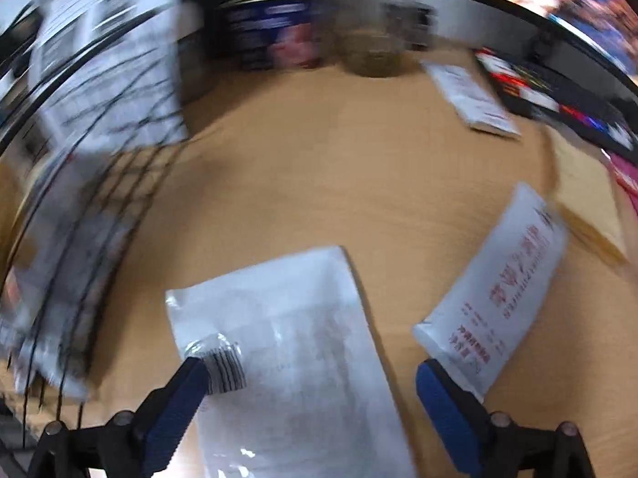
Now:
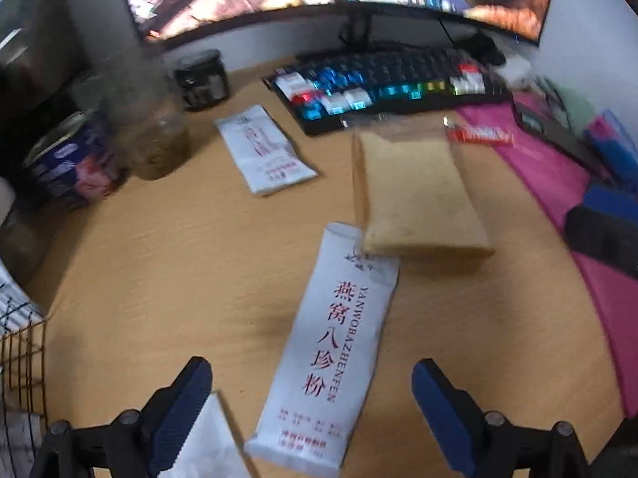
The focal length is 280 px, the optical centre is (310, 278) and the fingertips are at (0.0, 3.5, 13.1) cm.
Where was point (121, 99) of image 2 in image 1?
out of view
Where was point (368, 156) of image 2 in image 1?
[555, 144]
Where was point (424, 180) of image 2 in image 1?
[592, 183]
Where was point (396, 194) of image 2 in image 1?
[575, 181]
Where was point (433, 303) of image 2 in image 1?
[585, 276]
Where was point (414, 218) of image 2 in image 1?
[586, 204]
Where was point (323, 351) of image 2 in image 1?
[511, 269]
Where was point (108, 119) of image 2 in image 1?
[337, 6]
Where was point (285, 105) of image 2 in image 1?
[485, 78]
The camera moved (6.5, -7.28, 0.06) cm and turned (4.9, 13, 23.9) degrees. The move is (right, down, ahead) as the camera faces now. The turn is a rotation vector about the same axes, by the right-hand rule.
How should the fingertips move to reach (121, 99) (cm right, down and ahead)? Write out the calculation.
Same point in image 1: out of view, so can't triangulate
Depth: about 14.3 cm
Right of the camera: about -14.3 cm
Down from the camera: about -13.6 cm
Offset = (right, down, depth) - fingertips = (-14.3, -13.6, 14.3) - (0.0, 3.5, 13.1) = (-14.3, -17.1, 1.2) cm
Would closing now pinch that exact spot? no
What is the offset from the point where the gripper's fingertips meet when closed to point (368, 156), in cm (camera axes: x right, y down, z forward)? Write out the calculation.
Same point in image 1: (555, 144)
Lens distortion: too large to triangulate
Depth: about 19.0 cm
Right of the camera: about 4.3 cm
Down from the camera: about -9.0 cm
Offset = (right, down, depth) - fingertips = (4.3, -9.0, 19.0) - (0.0, 3.5, 13.1) = (4.3, -12.5, 5.9) cm
Would closing now pinch that exact spot? no
